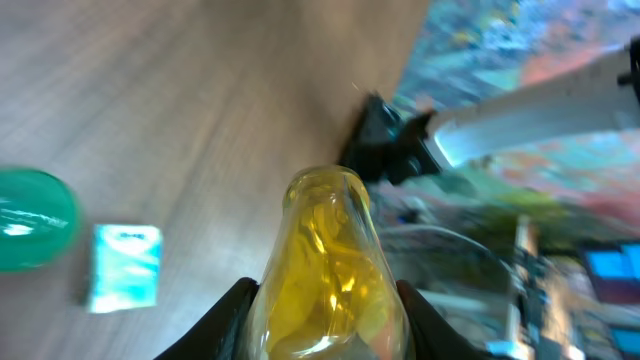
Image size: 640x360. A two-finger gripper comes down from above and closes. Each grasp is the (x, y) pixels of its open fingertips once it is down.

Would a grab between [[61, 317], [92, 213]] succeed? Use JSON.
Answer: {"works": false, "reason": "slips"}

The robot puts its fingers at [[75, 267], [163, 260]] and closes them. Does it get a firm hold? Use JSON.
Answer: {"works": true}

